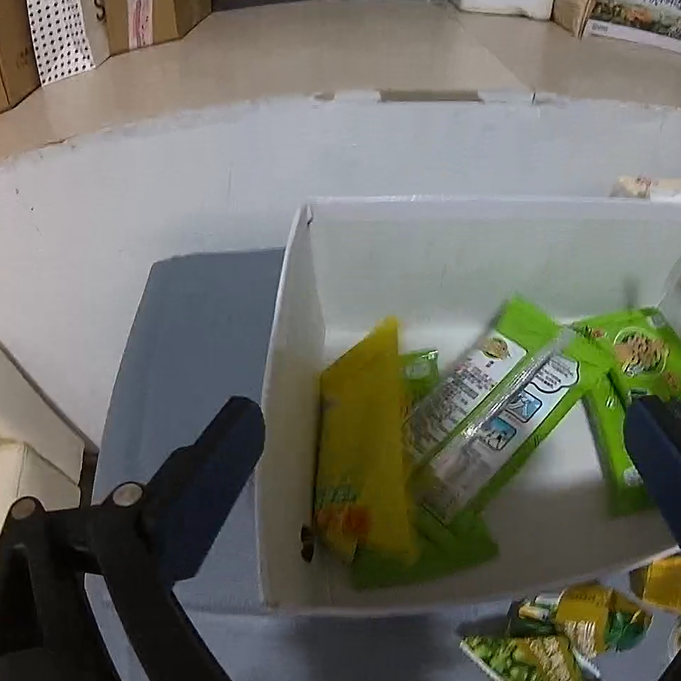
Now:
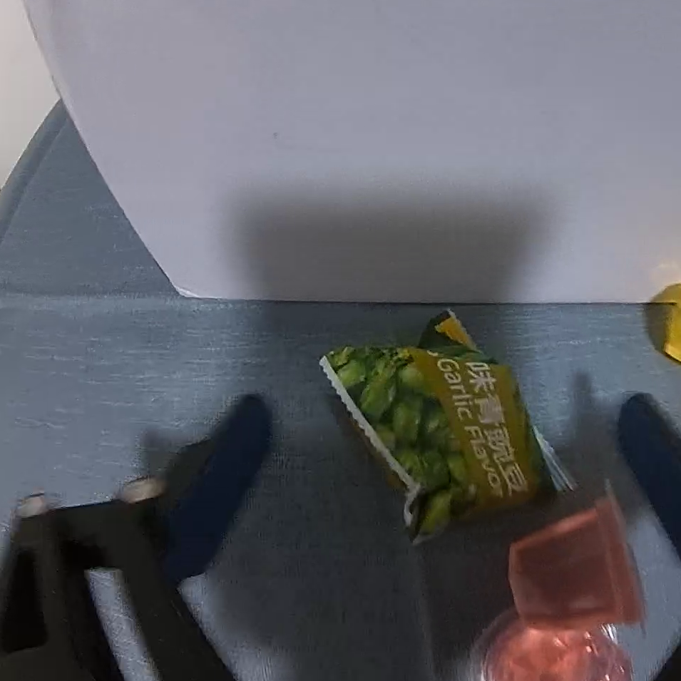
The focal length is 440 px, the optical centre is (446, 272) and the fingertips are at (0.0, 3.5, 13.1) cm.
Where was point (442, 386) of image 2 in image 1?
[535, 658]
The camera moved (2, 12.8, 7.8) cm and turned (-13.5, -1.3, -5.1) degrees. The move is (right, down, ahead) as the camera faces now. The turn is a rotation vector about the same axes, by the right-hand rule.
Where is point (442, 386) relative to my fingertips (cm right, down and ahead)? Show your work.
Match in image 1: (535, 658)
Lens distortion: too large to triangulate
Depth by eye ≈ 11.3 cm
Right of the camera = (x - centre x) × depth / focal length = (442 - 446) × 11.3 / 440 = -0.1 cm
Down from the camera = (y - centre y) × depth / focal length = (386 - 272) × 11.3 / 440 = 2.9 cm
Offset = (right, down, depth) - fingertips = (-0.1, 2.9, 11.3) - (0.0, 3.5, 13.1) = (-0.1, -0.6, -1.8) cm
Between the fingers? yes
